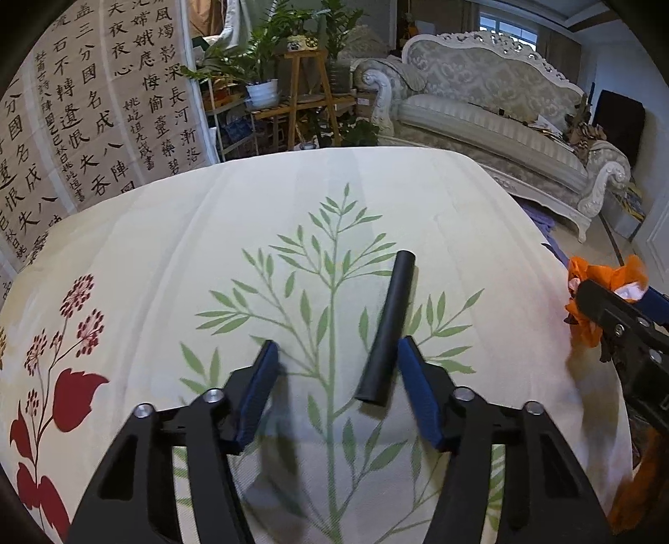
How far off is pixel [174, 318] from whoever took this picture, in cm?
13.8 centimeters or so.

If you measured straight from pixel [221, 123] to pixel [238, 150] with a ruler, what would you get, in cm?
21.8 centimeters or so.

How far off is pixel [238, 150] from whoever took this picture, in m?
It's 1.272 meters away.

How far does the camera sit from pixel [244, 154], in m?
About 1.327 meters from the camera.

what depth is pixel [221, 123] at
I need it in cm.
The depth is 107.8 centimeters.

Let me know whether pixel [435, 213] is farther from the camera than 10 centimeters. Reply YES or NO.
YES

